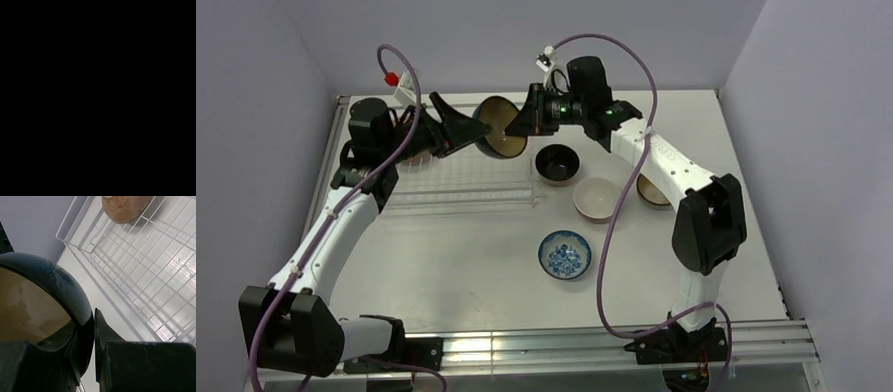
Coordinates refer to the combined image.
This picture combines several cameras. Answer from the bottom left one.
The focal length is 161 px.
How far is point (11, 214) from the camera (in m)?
0.538
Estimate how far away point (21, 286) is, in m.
0.162
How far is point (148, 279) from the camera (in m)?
0.387
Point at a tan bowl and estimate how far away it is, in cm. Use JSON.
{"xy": [124, 206], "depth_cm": 35.5}
